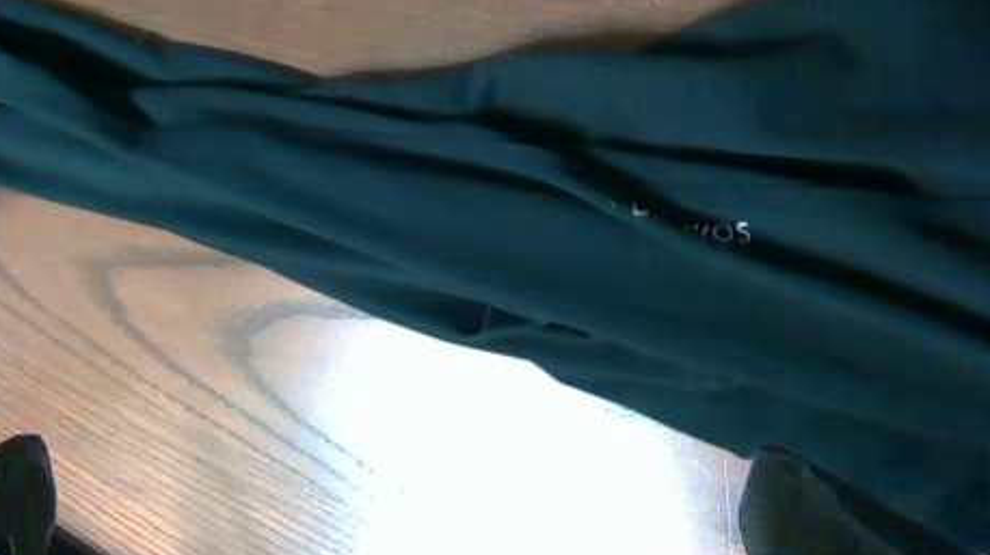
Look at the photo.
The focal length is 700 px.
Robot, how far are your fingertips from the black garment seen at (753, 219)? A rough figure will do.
~184mm
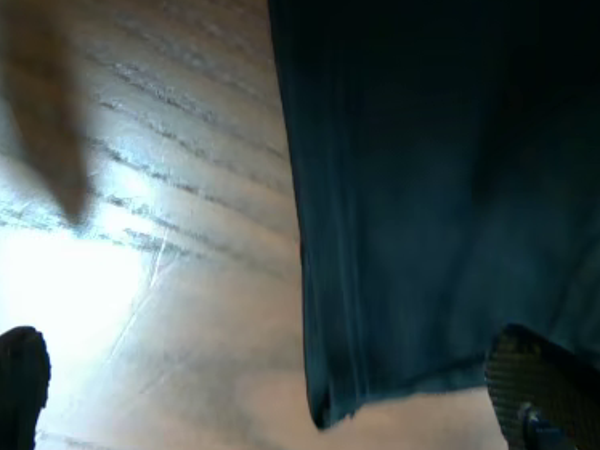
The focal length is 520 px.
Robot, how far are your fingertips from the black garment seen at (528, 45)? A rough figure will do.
~82mm
